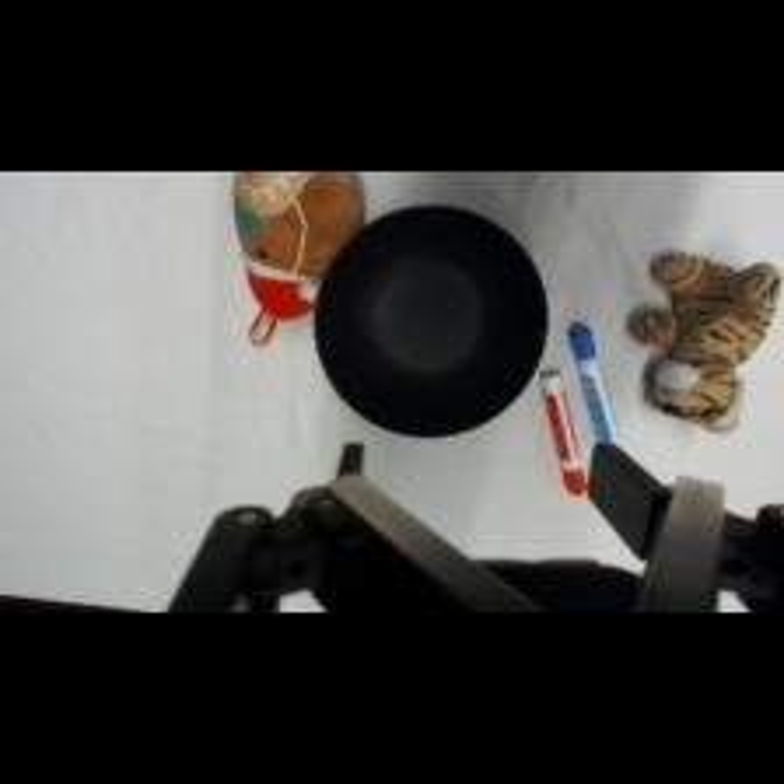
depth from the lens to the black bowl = 15 in
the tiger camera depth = 12 in
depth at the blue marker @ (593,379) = 15 in
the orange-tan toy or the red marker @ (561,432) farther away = The red marker
